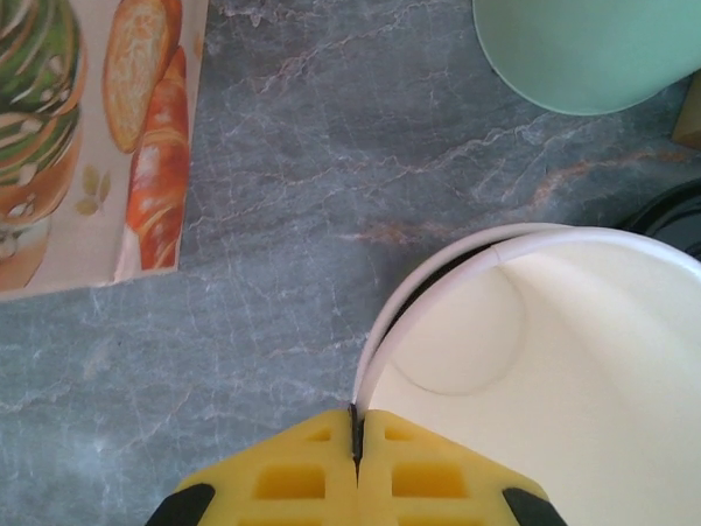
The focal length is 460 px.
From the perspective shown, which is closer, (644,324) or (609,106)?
(644,324)

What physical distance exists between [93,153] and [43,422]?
0.174 metres

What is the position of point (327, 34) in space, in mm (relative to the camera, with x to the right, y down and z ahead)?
(-11, -110, 221)

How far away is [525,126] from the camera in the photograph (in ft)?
0.708

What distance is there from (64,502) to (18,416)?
0.052 meters

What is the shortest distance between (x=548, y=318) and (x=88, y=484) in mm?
245

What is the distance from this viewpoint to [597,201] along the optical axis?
21.5 centimetres

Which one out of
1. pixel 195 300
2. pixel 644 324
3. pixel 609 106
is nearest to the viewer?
pixel 644 324

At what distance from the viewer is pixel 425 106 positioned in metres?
0.219

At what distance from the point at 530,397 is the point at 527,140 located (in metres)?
0.125

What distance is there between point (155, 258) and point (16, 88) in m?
0.101

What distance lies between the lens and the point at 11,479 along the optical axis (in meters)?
0.244

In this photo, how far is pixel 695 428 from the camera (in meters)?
0.116

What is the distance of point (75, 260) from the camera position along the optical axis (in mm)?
149

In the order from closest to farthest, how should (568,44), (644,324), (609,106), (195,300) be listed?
(644,324), (568,44), (609,106), (195,300)

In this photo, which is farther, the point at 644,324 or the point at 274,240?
the point at 274,240

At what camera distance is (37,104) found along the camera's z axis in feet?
0.393

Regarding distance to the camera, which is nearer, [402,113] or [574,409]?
[574,409]

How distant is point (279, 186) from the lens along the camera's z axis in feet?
0.741

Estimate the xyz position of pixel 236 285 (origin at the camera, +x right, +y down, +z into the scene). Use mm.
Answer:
(-57, 11, 230)

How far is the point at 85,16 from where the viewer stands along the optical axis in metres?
0.130

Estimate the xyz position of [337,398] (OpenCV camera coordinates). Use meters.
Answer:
(-0.006, 0.068, 0.229)

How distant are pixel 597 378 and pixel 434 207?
0.110 metres
